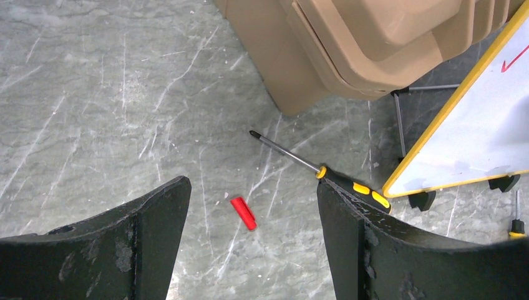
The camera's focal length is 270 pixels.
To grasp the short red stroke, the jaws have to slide right.
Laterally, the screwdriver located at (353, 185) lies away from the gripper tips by 11 cm right.
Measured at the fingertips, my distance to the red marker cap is 17 cm.
